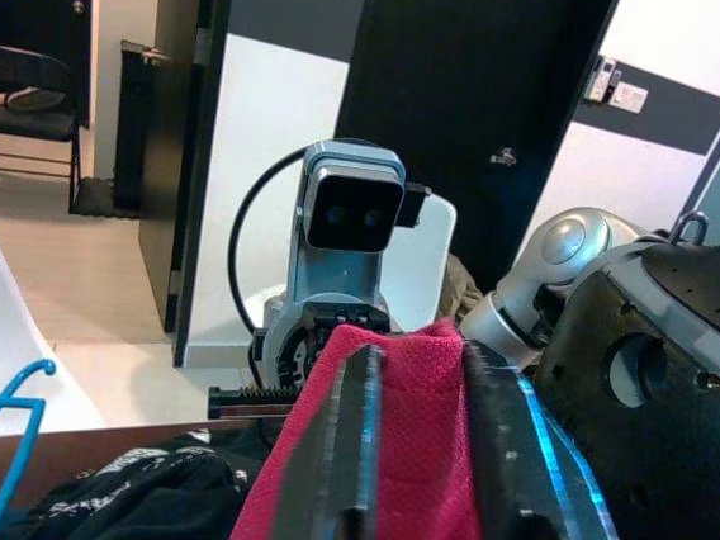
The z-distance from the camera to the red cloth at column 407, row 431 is 3.9 in.
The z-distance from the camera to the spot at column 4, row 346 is 31.8 in.
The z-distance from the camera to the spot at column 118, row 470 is 14.3 in.
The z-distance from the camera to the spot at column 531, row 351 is 14.6 in.
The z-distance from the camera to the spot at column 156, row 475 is 12.8 in.
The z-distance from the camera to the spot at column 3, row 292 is 31.0 in.
